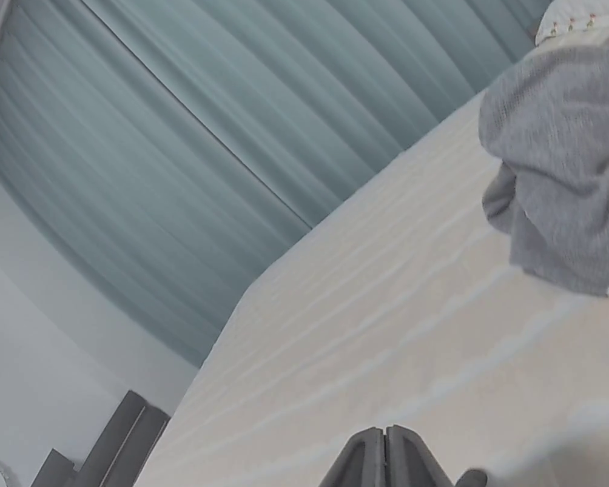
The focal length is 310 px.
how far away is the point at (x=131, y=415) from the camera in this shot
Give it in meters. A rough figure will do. 1.90 meters
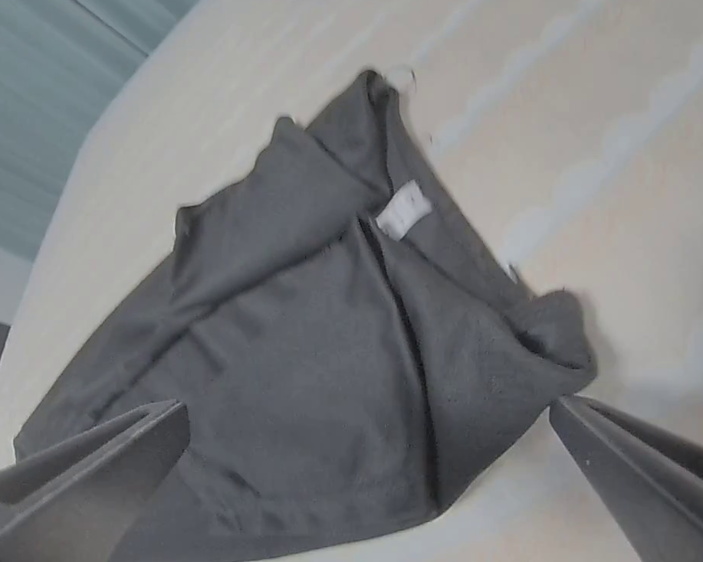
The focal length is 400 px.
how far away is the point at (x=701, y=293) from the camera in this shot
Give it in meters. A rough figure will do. 0.10 meters
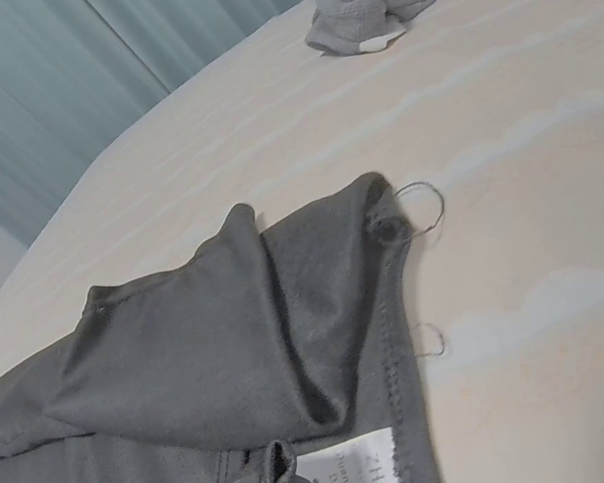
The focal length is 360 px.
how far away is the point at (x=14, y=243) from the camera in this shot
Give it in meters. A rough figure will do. 2.06 meters
